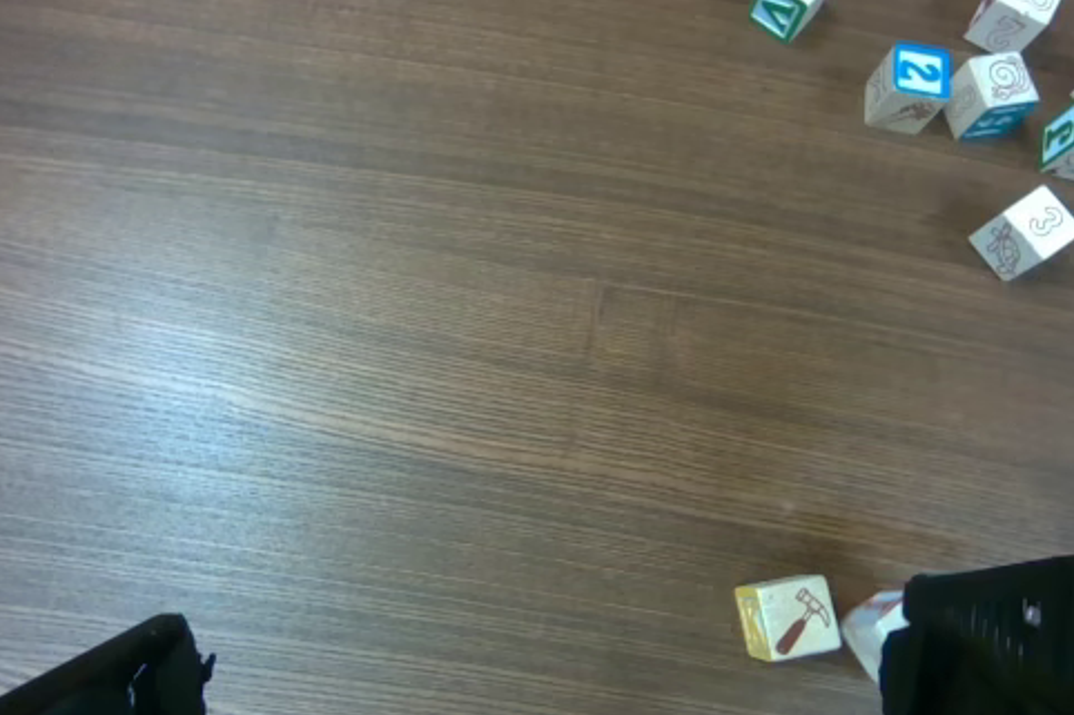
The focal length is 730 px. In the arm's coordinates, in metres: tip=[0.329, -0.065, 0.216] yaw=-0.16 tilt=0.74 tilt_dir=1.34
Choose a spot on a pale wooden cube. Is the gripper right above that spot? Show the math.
Pale wooden cube: at (1035, 228)
Going straight down, the gripper lands at: (516, 618)
Offset right in the picture ≈ 0.246 m
Offset up in the picture ≈ 0.183 m
Picture right, in the arm's axes = (cos(yaw), sin(yaw)) = (cos(-0.16), sin(-0.16)) = (0.987, -0.159)
Picture up, in the arm's axes = (-sin(yaw), cos(yaw)) = (0.159, 0.987)
Move = offset right × picture right + offset up × picture up = 0.246 × (0.987, -0.159) + 0.183 × (0.159, 0.987) = (0.272, 0.142) m
Target = tip + move = (0.329, -0.065) + (0.272, 0.142) = (0.601, 0.077) m
Distance to move = √(0.272² + 0.142²) = 0.307 m
Lined up (within 0.02 m)? 0.307 ≥ 0.02, so no
